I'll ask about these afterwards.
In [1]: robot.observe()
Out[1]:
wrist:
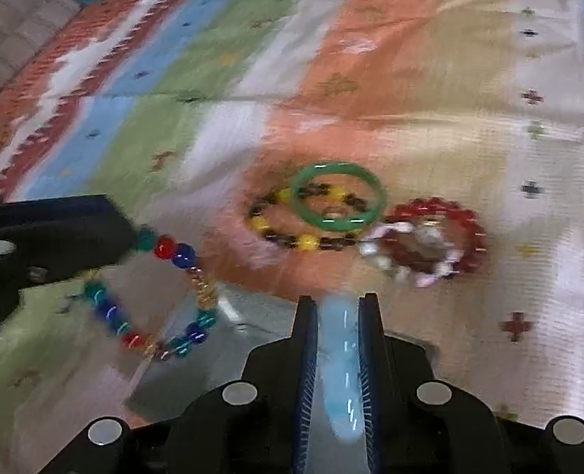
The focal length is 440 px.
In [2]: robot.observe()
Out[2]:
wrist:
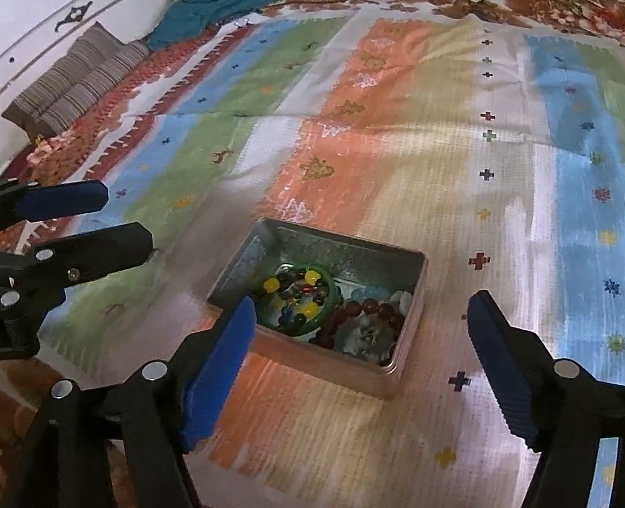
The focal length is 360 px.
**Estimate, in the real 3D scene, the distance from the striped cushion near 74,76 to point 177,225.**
66.2 centimeters.

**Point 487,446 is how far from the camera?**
19.7 centimeters.

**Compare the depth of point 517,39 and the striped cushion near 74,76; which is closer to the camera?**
Point 517,39.

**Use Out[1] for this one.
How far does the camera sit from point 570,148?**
29.0 centimeters.

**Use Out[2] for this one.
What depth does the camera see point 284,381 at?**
26.9 centimeters.

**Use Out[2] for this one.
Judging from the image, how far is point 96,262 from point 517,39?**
72.9 centimeters.

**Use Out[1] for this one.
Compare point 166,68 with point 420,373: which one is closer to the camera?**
Point 420,373.

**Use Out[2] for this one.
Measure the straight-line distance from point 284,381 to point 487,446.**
15.7 centimeters.

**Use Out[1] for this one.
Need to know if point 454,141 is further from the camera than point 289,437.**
Yes.

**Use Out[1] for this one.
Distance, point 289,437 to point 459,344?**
20.7 centimeters.

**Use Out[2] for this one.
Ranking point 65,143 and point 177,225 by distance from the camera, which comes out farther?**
Point 65,143.

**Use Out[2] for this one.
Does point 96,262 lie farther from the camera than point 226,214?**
No.

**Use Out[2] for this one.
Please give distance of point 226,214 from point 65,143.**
51.1 centimeters.

